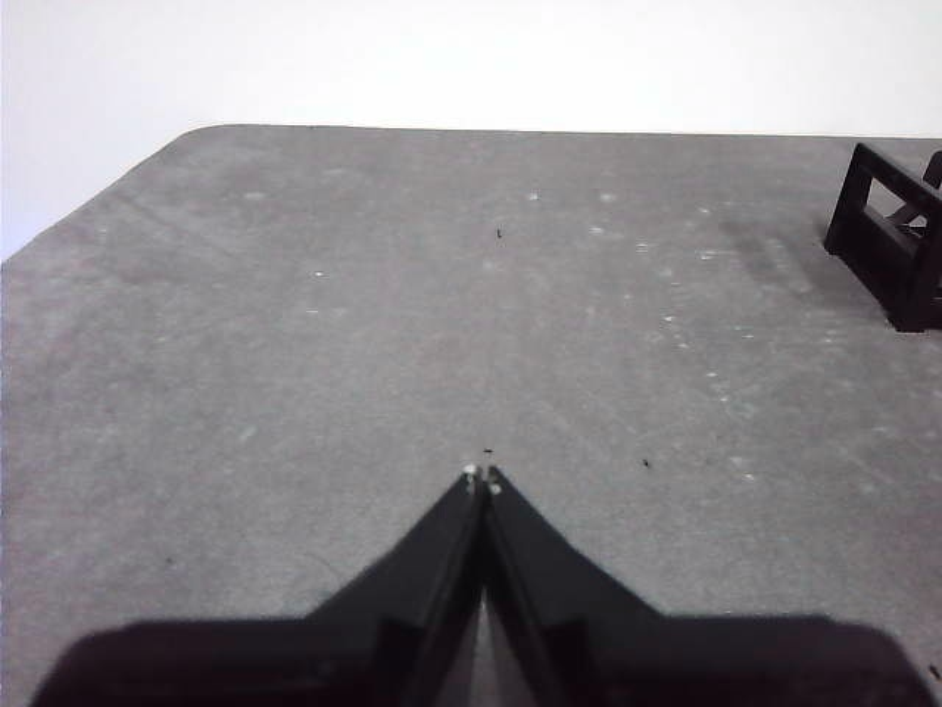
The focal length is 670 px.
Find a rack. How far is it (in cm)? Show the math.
Location: (891, 234)
Edges: (881, 153), (881, 304)
Span in pixels = 304 − 153 = 151 px
Real span ≈ 9.9 cm
Depth = focal length × real span / span in pixels = 670 × 9.9 / 151 = 43.9 cm
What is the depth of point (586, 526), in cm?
27.7
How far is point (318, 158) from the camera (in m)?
0.666
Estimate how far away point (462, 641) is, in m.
0.105
